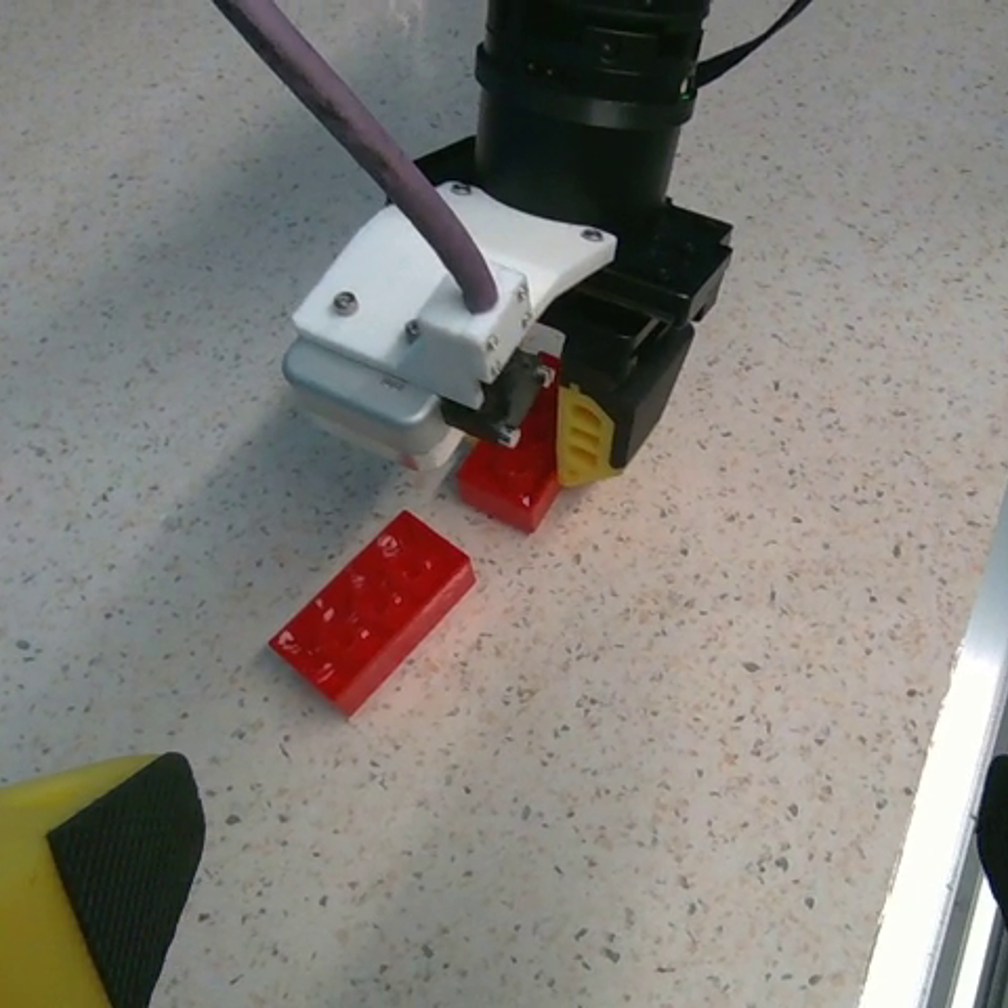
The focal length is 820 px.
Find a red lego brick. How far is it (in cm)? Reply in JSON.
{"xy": [376, 610], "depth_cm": 26.8}
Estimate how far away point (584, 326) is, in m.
0.230
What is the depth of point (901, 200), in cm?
39.9
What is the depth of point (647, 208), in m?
0.228
